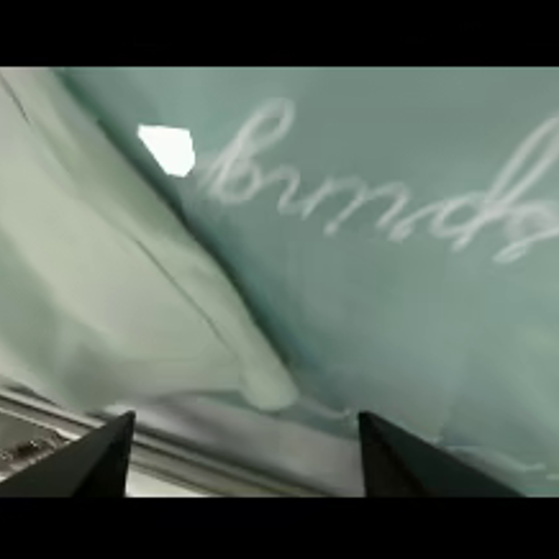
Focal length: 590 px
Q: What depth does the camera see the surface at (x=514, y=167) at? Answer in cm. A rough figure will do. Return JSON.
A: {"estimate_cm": 17}
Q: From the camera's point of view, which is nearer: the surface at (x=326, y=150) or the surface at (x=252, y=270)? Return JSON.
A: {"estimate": "surface at (x=326, y=150)"}
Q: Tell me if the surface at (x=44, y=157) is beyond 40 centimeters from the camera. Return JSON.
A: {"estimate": false}
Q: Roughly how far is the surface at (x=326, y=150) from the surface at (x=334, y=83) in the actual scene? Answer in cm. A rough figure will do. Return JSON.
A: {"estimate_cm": 2}
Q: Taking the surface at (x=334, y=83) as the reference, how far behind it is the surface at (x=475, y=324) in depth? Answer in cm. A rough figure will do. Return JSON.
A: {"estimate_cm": 4}
